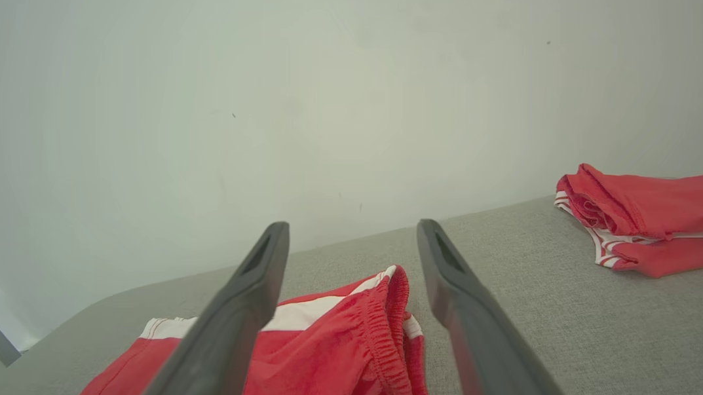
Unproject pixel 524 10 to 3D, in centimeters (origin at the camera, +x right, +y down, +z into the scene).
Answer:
(27.7, -29.9, 51.6)

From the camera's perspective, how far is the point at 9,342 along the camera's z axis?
92.8 cm

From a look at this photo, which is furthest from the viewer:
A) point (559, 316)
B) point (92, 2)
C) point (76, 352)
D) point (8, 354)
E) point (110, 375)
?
point (8, 354)

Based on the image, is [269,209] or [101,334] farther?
[269,209]

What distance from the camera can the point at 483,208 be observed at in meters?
0.619

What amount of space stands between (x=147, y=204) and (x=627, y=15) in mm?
995

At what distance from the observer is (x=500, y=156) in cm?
58.5

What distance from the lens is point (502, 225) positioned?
0.403 metres

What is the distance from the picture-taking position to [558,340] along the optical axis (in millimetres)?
222

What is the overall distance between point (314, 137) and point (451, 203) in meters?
0.296

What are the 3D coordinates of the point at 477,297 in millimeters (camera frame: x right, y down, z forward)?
(30, 24, 74)

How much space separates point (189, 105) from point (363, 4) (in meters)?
0.387

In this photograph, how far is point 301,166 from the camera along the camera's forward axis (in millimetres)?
658

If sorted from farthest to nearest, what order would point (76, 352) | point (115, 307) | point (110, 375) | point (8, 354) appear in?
point (8, 354), point (115, 307), point (76, 352), point (110, 375)

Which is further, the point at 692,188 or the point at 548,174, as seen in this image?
the point at 548,174

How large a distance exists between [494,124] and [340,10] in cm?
33.1

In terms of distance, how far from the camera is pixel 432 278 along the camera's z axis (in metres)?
0.089

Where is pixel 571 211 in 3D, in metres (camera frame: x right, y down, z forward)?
(0.258, 0.016, 0.362)

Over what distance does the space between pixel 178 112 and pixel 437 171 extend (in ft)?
1.746

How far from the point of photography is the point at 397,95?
0.587 m

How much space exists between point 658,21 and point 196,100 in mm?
815

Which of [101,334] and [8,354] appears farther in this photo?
[8,354]

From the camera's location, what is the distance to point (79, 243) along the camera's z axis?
83.4cm
